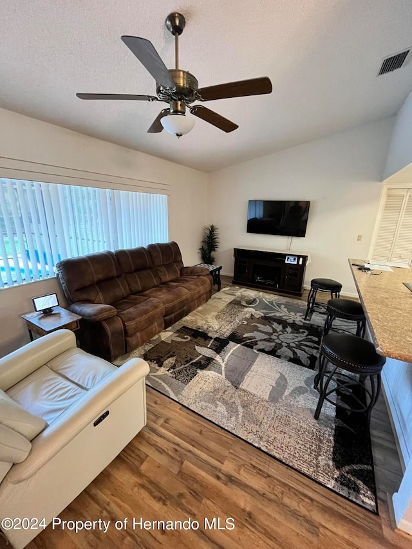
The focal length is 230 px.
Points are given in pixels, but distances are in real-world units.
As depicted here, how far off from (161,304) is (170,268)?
3.88 ft

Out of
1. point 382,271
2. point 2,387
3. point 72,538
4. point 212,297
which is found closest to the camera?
point 72,538

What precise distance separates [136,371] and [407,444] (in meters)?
1.85

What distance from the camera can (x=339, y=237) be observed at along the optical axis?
4.39 meters

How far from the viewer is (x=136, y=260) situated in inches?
135

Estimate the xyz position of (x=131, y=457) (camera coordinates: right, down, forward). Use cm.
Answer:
(-50, 124, 153)

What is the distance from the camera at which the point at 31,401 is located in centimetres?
145

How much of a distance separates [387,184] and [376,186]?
0.49 ft

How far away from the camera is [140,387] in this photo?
1573mm

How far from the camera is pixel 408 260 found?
4.08m

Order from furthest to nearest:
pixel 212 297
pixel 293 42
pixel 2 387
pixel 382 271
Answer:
pixel 212 297 > pixel 382 271 > pixel 293 42 > pixel 2 387

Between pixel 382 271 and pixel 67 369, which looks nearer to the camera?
pixel 67 369

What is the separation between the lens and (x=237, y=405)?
1.94m

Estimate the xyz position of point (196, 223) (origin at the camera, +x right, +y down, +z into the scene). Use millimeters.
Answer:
(-226, -1231, 5473)

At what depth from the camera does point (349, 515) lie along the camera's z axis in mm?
1259

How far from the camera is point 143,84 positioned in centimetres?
205

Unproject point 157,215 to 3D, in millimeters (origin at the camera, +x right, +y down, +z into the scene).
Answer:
(-937, -1129, 4359)

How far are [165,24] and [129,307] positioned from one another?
8.30 feet

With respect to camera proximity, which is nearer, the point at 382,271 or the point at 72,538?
the point at 72,538

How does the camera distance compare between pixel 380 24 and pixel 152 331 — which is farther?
pixel 152 331

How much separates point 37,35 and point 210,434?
296 centimetres

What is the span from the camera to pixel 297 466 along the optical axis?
149 centimetres

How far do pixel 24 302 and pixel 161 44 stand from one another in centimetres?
273
